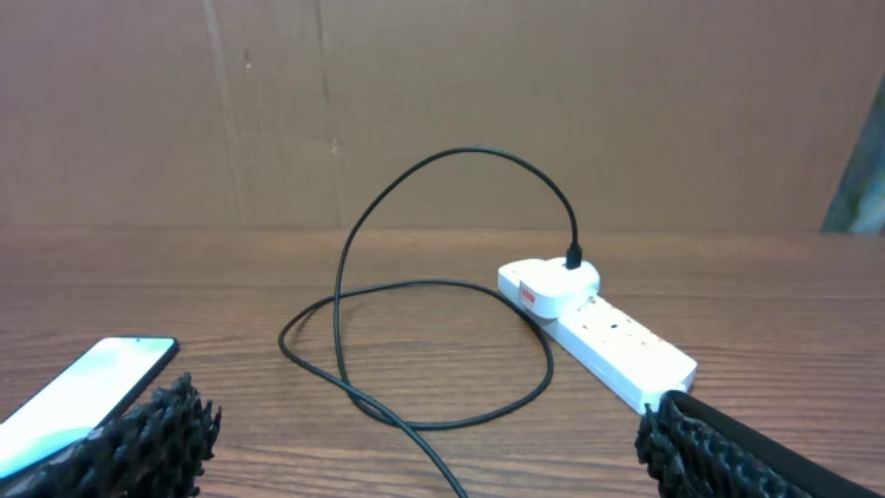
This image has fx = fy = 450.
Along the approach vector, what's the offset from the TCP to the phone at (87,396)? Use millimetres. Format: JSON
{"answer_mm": 190}
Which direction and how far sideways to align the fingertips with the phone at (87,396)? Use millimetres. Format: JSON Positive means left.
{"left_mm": 272}
